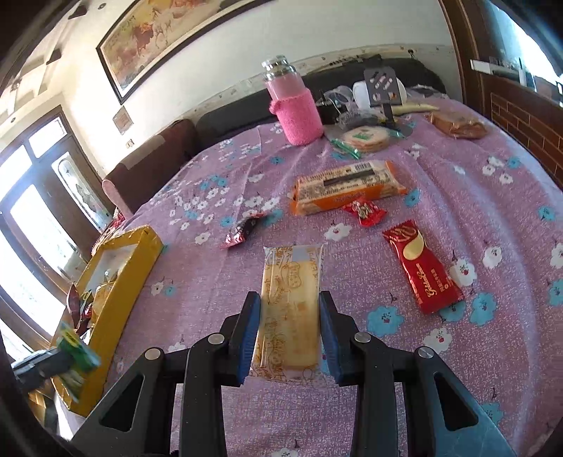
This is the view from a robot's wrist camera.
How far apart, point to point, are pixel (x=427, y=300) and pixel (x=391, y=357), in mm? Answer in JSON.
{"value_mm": 80}
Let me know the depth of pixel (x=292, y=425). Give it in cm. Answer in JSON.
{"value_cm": 9.8}
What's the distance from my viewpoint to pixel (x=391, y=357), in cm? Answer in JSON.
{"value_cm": 6.4}
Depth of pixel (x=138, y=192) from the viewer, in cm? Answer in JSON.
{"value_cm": 120.1}
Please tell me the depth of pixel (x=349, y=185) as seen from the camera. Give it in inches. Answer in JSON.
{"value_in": 8.6}
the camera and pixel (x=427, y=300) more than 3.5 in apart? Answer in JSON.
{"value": true}
